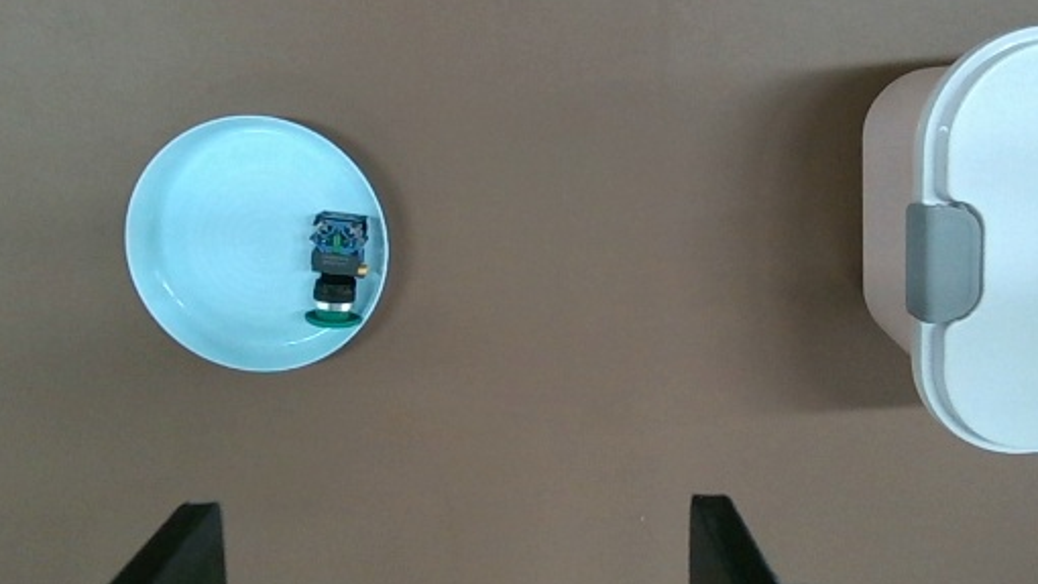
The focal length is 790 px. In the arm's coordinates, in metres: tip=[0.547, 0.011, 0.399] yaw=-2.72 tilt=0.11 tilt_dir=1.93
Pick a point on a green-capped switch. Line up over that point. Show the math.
Green-capped switch: at (338, 269)
Spot straight below the gripper: (500, 190)
Offset right in the image: about -0.111 m
Offset up in the image: about -0.048 m
Image right, in the arm's axes = (cos(yaw), sin(yaw)) = (cos(-2.72), sin(-2.72)) = (-0.912, -0.409)
Image up, in the arm's axes = (-sin(yaw), cos(yaw)) = (0.409, -0.912)
Move = offset right * image right + offset up * image up = -0.111 * (-0.912, -0.409) + (-0.048) * (0.409, -0.912) = (0.082, 0.089) m
Goal = tip + move = (0.547, 0.011) + (0.082, 0.089) = (0.629, 0.100) m
Distance to move = sqrt(0.082^2 + 0.089^2) = 0.121 m
Lined up before moving (within 0.02 m)? 0.121 >= 0.02, so no
